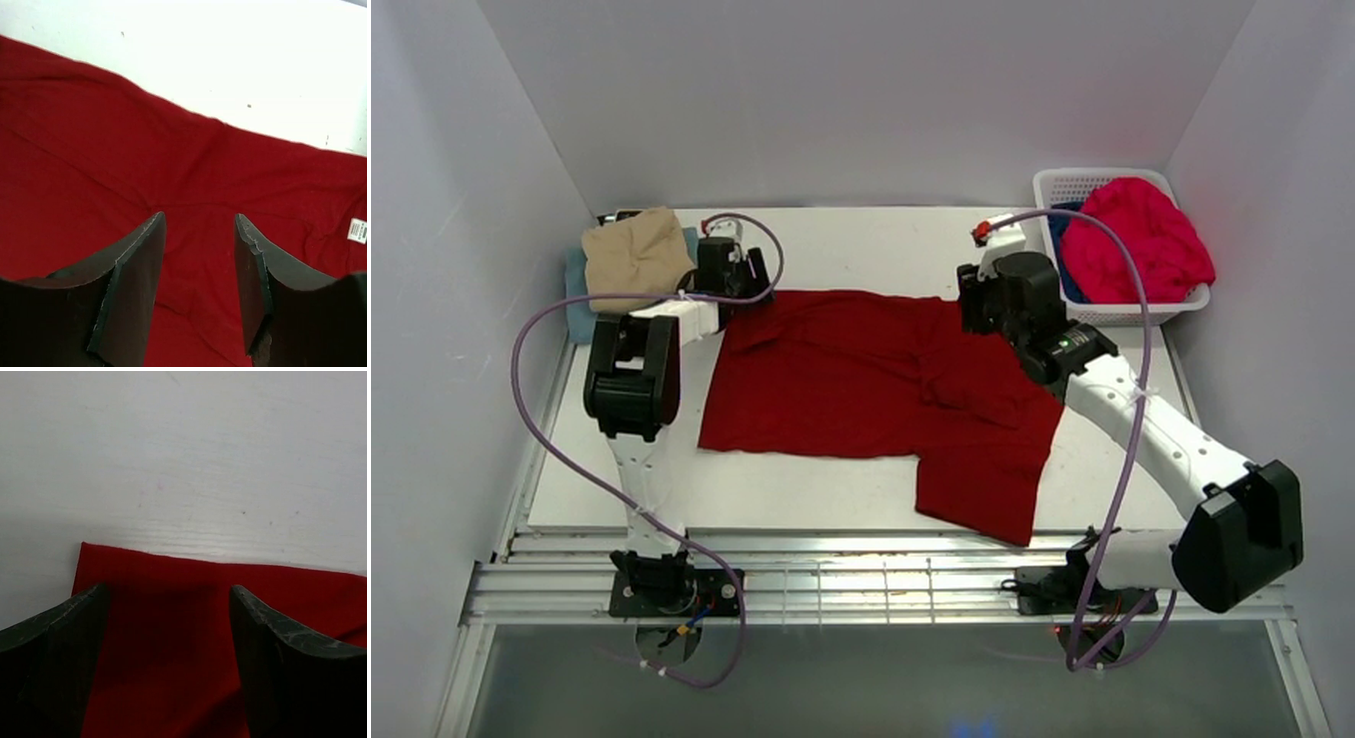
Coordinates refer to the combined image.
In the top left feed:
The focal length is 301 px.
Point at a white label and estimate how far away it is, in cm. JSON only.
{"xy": [359, 229], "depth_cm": 36.8}
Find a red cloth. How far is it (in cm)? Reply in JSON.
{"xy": [82, 138], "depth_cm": 37.9}
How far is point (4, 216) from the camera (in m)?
0.35
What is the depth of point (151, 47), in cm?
41.8
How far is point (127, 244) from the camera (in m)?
0.10
